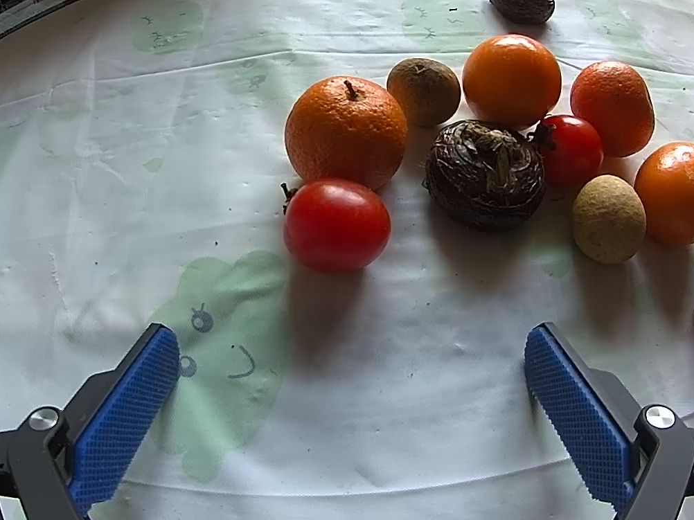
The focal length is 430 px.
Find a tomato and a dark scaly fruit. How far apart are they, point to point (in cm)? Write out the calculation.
Tomato: pixel (336, 222), depth ≈ 10.7 cm
Dark scaly fruit: pixel (524, 1), depth ≈ 19.8 cm
Offset in the image plane ≈ 15.3 cm
Depth offset = 19.8 − 10.7 = 9.1 cm
Straight-line distance = √(offset in the image plane² + depth offset²) = √(15.3² + 9.1²) = 17.8 cm
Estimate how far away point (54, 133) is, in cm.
16.4
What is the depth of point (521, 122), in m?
0.138
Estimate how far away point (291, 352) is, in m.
0.112
